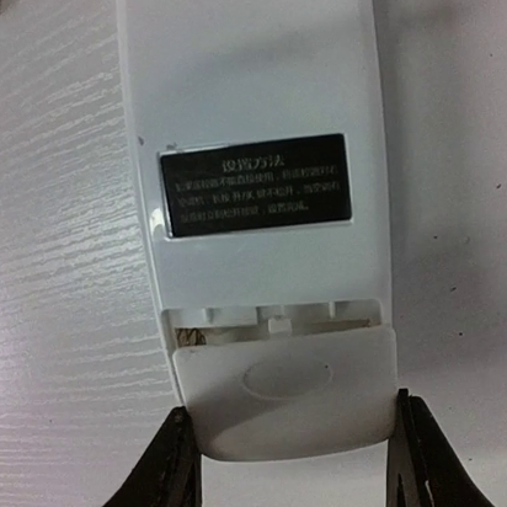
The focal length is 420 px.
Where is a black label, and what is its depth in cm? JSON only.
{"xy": [256, 183], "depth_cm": 8.2}
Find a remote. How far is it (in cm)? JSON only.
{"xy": [251, 76], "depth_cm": 7.8}
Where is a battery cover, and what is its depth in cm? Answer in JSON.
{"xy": [287, 390], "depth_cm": 8.6}
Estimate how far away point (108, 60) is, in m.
0.097
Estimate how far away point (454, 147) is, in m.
0.096
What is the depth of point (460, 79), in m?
0.093
